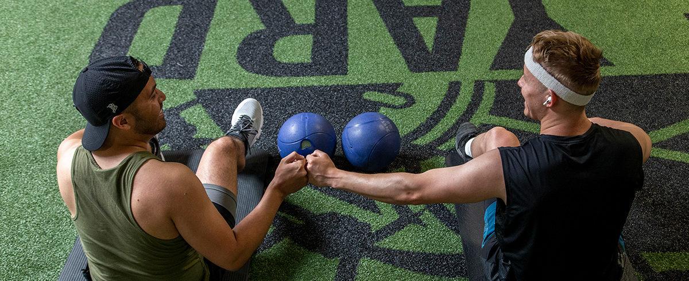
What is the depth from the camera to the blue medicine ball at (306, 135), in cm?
247.3
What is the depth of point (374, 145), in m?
2.49
